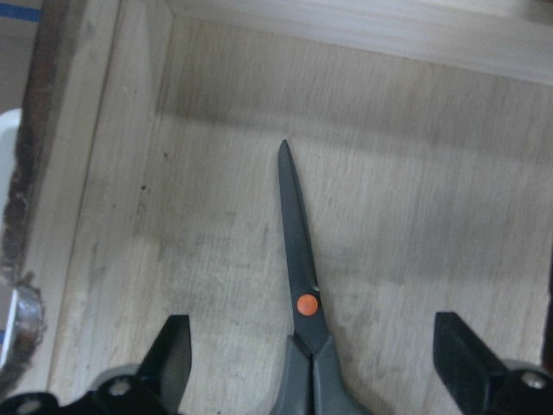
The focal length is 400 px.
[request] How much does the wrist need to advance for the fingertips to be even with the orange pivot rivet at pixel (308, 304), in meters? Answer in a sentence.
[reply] The along-axis distance from the fingertips to the orange pivot rivet at pixel (308, 304) works out to 0.025 meters.
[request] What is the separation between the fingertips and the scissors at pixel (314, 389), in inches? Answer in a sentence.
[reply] From the end effector fingertips to the scissors at pixel (314, 389) it is 1.3 inches.
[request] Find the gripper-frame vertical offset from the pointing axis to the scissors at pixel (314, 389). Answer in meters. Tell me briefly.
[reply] Shift 0.027 meters down.
